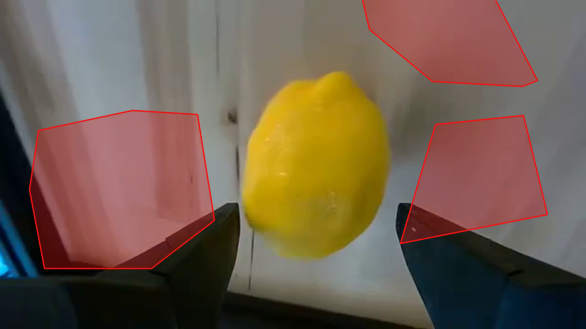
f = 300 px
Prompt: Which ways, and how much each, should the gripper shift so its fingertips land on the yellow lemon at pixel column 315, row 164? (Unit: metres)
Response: Left 0.004 meters, then up 0.026 meters, then back 0.015 meters

